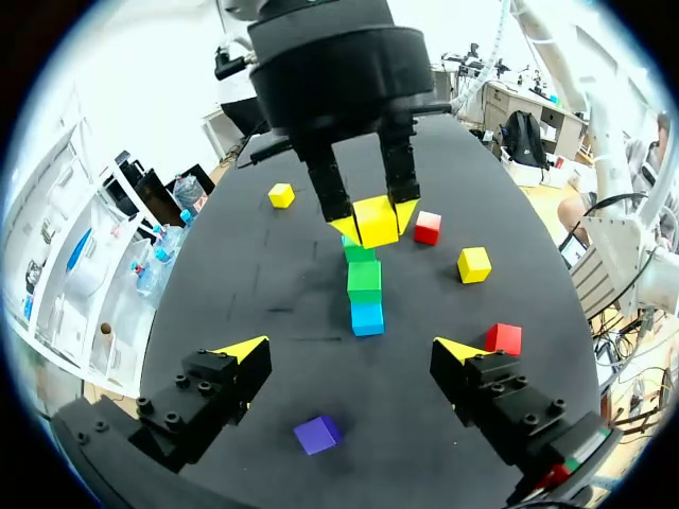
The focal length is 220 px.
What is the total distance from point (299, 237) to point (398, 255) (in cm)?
14.5

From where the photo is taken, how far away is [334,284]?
0.268m

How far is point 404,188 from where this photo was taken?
151 millimetres

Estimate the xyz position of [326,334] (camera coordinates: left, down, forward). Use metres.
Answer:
(0.026, 0.082, 0.233)

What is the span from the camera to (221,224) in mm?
381

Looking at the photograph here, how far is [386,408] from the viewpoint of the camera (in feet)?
0.583

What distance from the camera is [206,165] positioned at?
2194 millimetres

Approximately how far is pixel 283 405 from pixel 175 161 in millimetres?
2631

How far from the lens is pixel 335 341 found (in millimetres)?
226

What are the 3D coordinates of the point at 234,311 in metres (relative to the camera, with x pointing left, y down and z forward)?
(0.153, 0.069, 0.264)

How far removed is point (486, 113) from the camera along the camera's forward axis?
4.688 feet

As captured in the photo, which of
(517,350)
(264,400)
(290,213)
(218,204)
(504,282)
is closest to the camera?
(517,350)

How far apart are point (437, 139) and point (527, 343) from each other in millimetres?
475

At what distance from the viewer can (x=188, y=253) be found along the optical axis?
0.349 m

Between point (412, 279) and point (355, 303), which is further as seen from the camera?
point (412, 279)

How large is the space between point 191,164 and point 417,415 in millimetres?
2877

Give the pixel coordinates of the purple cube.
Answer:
[317, 433]

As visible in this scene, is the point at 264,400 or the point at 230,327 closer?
the point at 264,400
